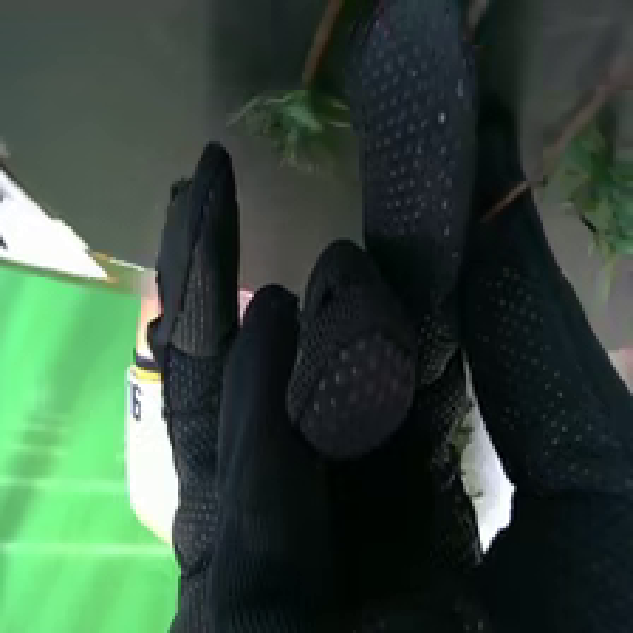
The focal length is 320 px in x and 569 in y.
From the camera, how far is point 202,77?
4.33 inches

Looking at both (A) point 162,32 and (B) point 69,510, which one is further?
(B) point 69,510

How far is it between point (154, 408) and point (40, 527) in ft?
2.518

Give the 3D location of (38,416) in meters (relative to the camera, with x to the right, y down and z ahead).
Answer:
(-0.897, 0.184, 1.009)

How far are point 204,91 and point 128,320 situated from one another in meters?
1.239

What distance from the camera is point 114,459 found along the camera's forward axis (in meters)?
1.132

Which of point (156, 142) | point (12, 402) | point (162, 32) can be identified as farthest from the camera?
point (12, 402)

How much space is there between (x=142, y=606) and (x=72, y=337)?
24.25 inches

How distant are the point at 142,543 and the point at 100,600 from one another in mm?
163

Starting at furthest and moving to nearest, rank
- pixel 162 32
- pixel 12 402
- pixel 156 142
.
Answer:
pixel 12 402
pixel 156 142
pixel 162 32

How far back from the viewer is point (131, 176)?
0.156m

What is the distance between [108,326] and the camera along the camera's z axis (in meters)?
1.122

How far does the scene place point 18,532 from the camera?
1007mm

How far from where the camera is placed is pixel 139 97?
0.120 metres

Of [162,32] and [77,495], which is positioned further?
[77,495]

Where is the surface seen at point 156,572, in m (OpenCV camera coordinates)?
(-0.628, 0.560, 1.222)

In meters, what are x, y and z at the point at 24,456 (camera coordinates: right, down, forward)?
(-0.931, 0.252, 0.998)

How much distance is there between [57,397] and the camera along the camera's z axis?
103.3 centimetres

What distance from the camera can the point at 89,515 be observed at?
1.099 metres

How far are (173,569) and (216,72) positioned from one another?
1.402m

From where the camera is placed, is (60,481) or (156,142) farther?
(60,481)

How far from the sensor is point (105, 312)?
3.672 ft

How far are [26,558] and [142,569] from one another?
34.2cm
